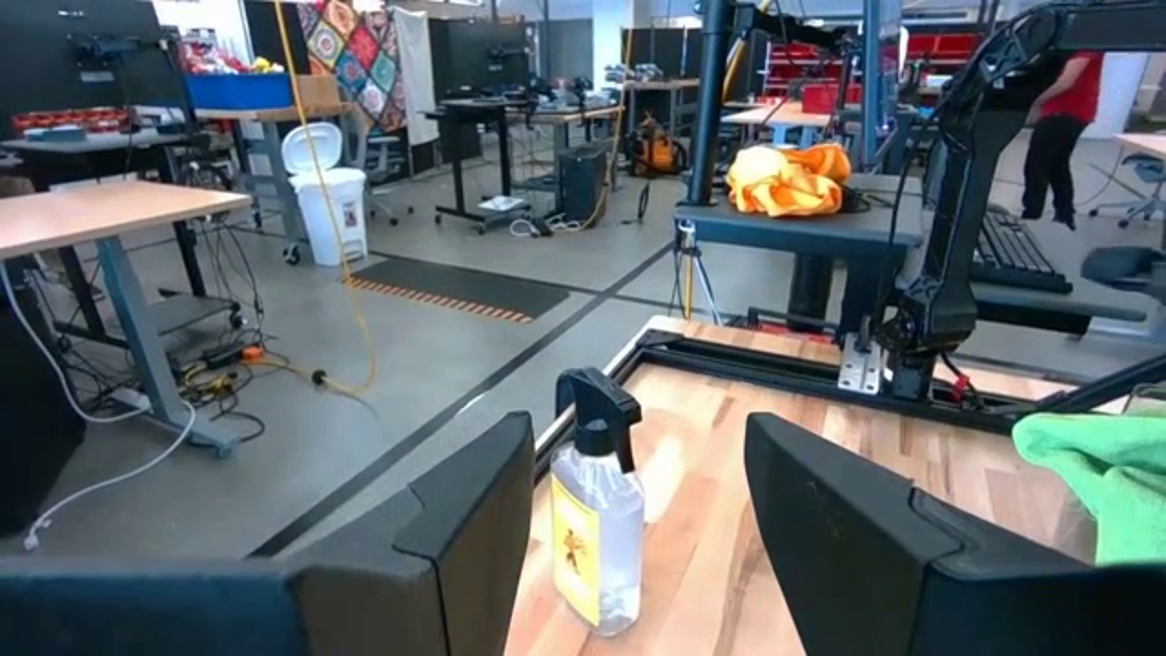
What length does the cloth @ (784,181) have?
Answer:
25.1 cm.
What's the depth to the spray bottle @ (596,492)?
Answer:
42.9 cm.
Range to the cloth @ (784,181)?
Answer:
112.4 cm.
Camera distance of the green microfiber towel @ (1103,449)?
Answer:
49.8 cm.
